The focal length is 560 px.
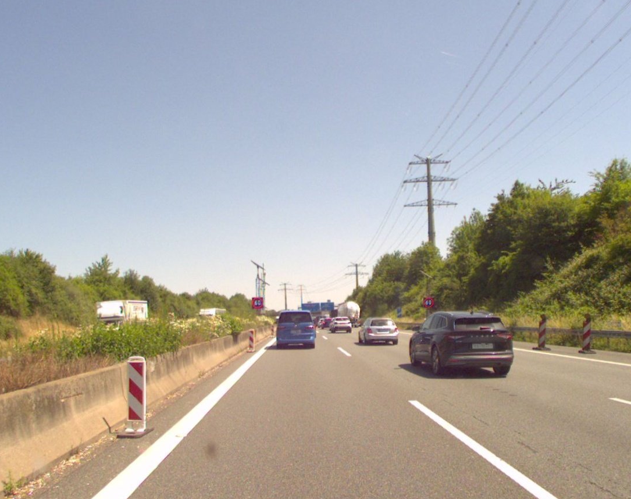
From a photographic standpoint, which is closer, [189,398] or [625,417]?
[625,417]

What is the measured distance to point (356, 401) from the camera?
32.7ft

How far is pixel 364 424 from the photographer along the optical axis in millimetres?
7648

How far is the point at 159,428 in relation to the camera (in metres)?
7.46

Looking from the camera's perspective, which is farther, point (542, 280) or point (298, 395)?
point (542, 280)

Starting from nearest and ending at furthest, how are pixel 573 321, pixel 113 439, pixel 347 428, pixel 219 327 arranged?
pixel 113 439, pixel 347 428, pixel 219 327, pixel 573 321

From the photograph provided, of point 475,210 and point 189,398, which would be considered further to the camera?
point 475,210

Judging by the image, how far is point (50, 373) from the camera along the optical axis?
6.29 m

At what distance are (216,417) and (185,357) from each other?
5361mm

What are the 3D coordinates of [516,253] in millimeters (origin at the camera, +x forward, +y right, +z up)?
(48552, 16895, -546)

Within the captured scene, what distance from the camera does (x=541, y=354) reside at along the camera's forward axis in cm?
2032

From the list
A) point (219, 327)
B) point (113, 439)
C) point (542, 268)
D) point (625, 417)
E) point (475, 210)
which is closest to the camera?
point (113, 439)

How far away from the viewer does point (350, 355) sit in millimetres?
21179

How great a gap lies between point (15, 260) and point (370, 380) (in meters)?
56.1

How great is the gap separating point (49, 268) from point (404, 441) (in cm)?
6457

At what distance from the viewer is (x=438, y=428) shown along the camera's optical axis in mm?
7257

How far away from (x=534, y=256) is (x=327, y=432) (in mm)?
43169

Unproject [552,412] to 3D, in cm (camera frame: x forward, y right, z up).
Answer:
(842, 356, -245)

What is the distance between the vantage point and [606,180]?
43.8 metres

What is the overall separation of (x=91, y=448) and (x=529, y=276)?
47.0m

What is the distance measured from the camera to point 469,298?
189 ft

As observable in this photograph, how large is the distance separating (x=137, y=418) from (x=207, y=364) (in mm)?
8926

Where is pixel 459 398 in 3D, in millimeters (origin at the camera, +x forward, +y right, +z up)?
(9973, 2576, -2659)
